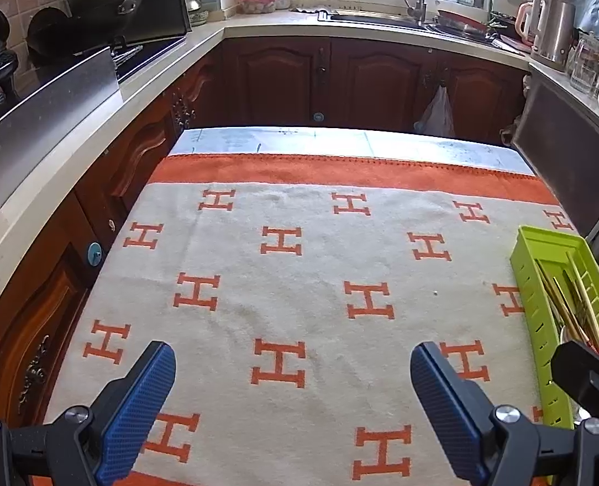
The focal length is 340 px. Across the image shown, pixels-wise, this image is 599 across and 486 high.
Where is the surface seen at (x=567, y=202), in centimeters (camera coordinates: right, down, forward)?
(78.5, -12.0, 76.0)

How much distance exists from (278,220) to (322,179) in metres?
0.104

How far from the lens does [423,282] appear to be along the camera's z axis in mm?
346

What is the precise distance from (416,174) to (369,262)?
0.656 ft

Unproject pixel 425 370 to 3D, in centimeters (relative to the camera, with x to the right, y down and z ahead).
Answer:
(4.1, 4.1, 10.0)

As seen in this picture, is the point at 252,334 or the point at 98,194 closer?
the point at 252,334

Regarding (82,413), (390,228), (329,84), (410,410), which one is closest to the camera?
(82,413)

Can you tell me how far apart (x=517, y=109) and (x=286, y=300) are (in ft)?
4.020

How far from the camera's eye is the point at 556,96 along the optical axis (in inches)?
30.40

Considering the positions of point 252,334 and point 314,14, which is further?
point 314,14

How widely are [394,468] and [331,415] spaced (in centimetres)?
7.0

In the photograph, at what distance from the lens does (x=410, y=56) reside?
955mm

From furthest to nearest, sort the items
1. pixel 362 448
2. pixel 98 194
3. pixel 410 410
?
pixel 98 194
pixel 410 410
pixel 362 448

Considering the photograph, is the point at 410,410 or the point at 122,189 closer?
the point at 410,410

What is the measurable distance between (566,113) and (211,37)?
108.1 centimetres

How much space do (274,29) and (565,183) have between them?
39.93 inches

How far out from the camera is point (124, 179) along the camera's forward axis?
53.6cm

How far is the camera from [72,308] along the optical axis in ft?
1.337

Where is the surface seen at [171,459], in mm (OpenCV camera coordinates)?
(-101, 172, 217)

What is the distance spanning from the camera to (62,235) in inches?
14.98

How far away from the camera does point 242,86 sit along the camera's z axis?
106.8cm

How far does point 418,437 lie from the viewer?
0.232 metres

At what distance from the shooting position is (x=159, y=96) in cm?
60.9
